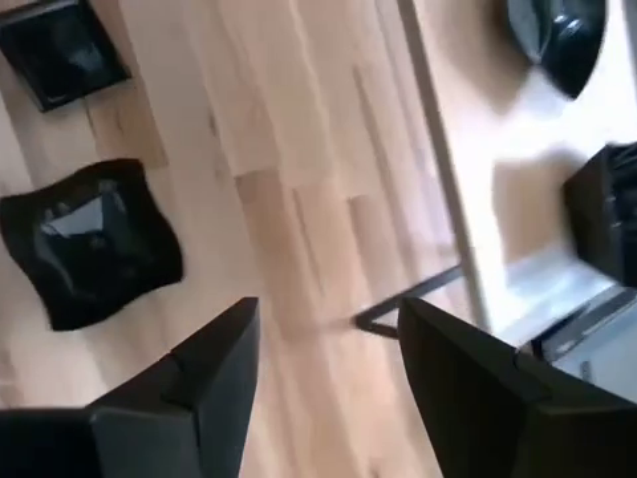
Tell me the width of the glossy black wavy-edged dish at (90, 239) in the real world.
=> Somewhere near 8.2 centimeters.
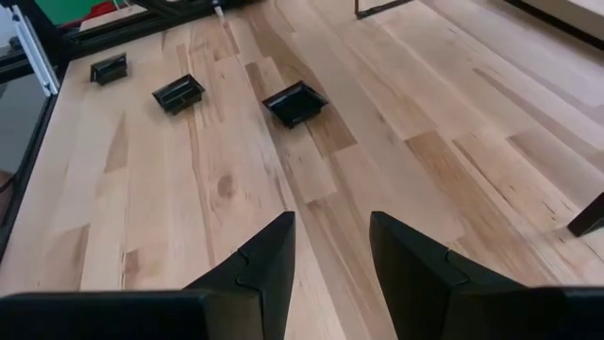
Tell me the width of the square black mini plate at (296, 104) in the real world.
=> Somewhere near 6.0 centimeters.
